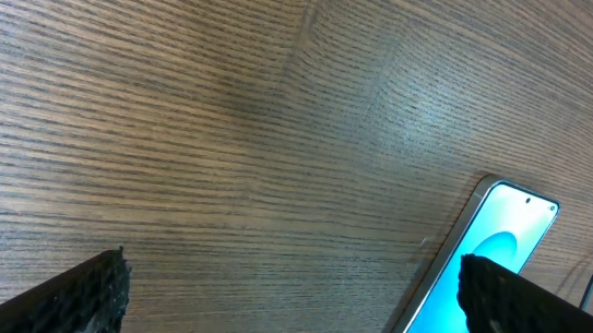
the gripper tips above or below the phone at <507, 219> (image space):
below
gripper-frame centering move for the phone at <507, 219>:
right 11.3 cm; down 4.7 cm
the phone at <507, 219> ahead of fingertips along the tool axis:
8.3 cm
